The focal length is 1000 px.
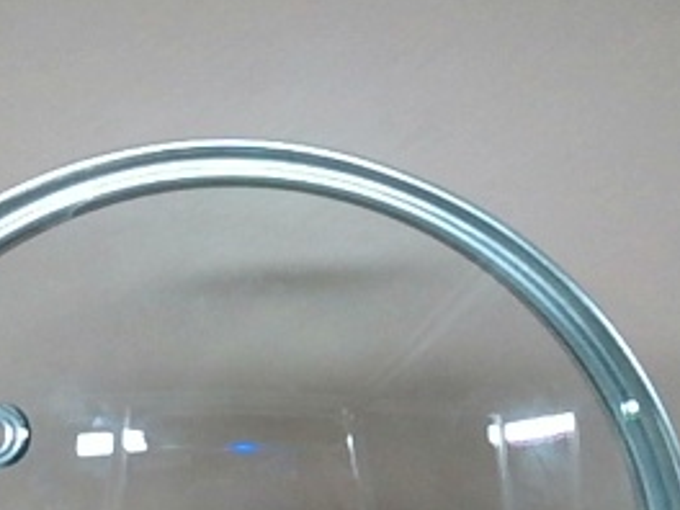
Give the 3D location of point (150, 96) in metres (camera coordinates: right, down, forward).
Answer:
(-0.066, -0.054, 0.342)

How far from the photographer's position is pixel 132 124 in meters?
0.34

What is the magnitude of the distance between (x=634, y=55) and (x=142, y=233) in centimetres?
17.5

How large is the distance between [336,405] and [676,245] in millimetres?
126

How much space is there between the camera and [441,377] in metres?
0.33

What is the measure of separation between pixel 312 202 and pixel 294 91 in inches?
1.57

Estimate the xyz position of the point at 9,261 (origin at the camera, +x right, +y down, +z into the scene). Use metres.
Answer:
(-0.109, 0.002, 0.323)

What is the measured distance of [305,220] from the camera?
333 mm

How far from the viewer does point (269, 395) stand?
33.1cm

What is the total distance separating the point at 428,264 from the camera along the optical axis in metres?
0.34

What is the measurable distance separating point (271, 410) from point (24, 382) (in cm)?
8.4

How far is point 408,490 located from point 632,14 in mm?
176

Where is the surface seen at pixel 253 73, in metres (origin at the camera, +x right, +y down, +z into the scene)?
(-0.030, -0.062, 0.343)

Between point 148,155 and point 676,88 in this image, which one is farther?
point 676,88

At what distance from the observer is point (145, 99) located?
34.2 centimetres

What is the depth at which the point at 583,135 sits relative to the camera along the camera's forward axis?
0.34m

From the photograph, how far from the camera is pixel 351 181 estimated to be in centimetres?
17.5

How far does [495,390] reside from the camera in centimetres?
33.4

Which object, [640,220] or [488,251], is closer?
[488,251]

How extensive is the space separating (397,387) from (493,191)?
0.241 ft
